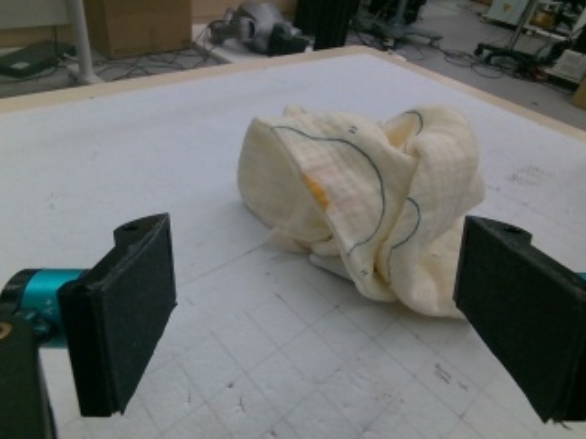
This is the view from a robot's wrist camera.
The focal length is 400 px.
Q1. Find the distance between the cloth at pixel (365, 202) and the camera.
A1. 196 millimetres.

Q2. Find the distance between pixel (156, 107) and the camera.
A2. 350 millimetres.

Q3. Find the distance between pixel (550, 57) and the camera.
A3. 3083 millimetres.

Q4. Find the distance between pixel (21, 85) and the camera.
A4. 1733 millimetres.

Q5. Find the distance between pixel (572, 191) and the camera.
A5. 344 millimetres.

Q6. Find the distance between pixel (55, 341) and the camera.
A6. 71 millimetres.

